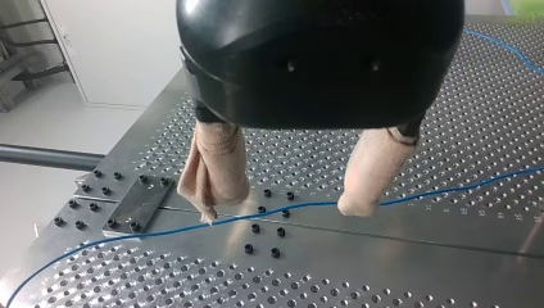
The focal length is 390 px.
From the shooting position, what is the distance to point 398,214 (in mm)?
463

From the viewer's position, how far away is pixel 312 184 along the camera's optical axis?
511 mm

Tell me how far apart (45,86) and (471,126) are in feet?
7.527

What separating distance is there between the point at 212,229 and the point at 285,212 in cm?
9.0

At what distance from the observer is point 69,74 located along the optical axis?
7.451 feet

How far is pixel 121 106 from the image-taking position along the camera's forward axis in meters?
1.961

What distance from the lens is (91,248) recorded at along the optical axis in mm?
448

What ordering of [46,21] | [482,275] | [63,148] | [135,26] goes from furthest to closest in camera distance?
1. [46,21]
2. [63,148]
3. [135,26]
4. [482,275]

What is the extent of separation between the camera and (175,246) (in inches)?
17.42

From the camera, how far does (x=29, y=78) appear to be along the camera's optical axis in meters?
2.140

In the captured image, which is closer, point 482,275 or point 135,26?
point 482,275

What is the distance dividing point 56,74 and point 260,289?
234.2 centimetres

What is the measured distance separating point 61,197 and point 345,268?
150.2 cm

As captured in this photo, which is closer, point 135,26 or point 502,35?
point 502,35

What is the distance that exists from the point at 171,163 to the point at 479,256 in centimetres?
40.5

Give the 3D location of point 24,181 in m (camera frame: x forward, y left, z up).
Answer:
(1.670, 1.079, -0.066)

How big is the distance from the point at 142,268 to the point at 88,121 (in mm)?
1692

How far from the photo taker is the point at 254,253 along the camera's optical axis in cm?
43.1

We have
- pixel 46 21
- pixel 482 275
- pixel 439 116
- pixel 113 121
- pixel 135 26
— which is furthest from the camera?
pixel 46 21

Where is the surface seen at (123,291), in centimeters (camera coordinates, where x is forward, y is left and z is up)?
(40.2, 15.7, -12.9)

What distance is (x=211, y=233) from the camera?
45.7 cm

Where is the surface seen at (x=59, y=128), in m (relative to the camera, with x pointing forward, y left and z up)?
(1.863, 1.032, 0.177)

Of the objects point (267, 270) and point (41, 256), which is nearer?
point (267, 270)
